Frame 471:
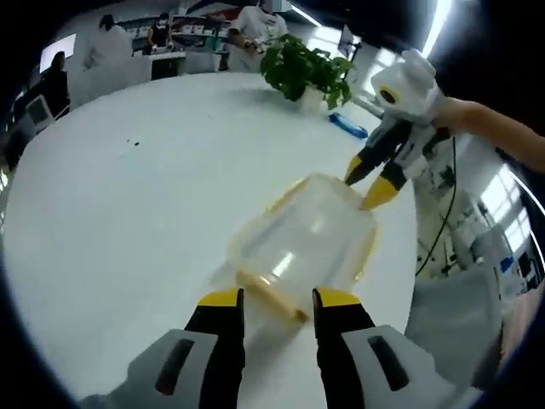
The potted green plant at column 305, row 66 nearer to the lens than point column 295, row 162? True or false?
false
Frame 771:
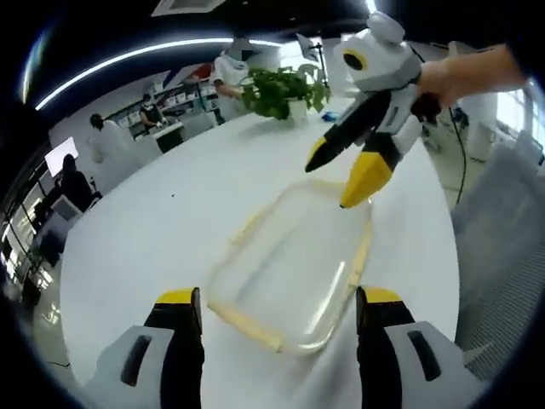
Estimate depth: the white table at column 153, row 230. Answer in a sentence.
I'd say 309 millimetres.
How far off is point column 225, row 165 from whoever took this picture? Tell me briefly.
About 493 millimetres.
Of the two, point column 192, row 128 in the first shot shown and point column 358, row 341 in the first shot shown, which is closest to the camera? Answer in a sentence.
Point column 358, row 341 in the first shot shown is in front.
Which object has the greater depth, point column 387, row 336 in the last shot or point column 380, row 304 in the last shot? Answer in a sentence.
Point column 380, row 304 in the last shot is farther.
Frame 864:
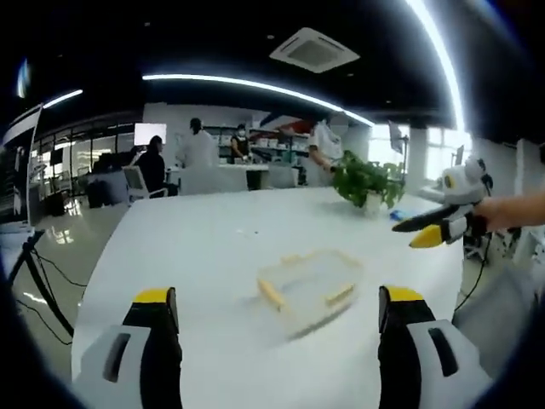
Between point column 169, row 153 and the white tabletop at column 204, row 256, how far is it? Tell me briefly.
roughly 4710 millimetres
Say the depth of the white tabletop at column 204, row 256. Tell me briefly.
Looks like 414 millimetres.
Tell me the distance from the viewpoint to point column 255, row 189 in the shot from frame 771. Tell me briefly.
Roughly 361 millimetres.
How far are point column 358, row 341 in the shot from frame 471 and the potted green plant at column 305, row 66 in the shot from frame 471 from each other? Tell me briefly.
Best guess: 639 millimetres.
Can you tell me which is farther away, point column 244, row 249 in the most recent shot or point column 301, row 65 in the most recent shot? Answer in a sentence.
It would be point column 301, row 65 in the most recent shot.
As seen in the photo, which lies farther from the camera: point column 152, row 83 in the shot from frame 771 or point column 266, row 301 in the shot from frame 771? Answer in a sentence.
I think point column 152, row 83 in the shot from frame 771.
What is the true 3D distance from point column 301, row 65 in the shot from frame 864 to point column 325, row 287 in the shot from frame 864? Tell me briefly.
roughly 2964 millimetres
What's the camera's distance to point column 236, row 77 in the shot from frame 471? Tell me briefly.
851 millimetres or so.
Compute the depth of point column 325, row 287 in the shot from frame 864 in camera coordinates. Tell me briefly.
About 334 millimetres from the camera.
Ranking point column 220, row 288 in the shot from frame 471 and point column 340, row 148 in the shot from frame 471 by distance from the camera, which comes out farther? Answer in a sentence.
Point column 340, row 148 in the shot from frame 471 lies farther out.
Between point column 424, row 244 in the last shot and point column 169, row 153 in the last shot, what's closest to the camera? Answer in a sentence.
That would be point column 424, row 244 in the last shot.
